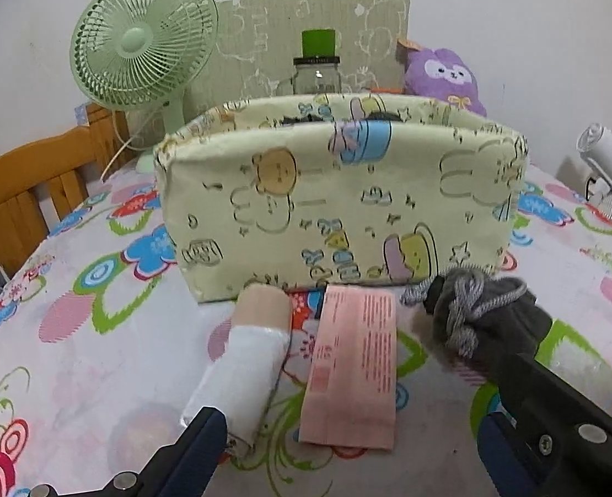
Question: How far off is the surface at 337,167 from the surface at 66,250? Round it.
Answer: 12 inches

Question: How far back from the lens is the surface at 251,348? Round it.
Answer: 6 inches

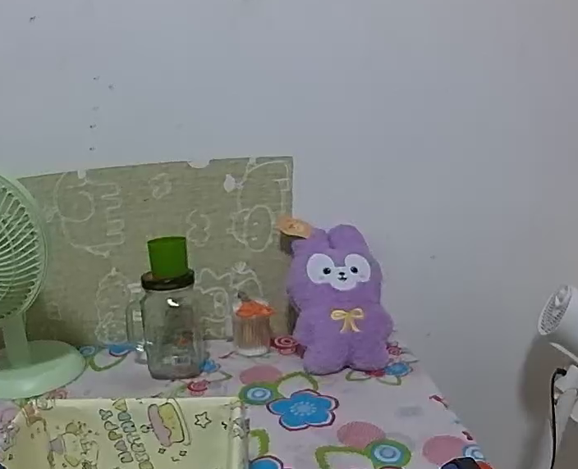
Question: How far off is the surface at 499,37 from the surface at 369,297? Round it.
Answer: 20 inches

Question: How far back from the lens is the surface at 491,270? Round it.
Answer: 33 inches

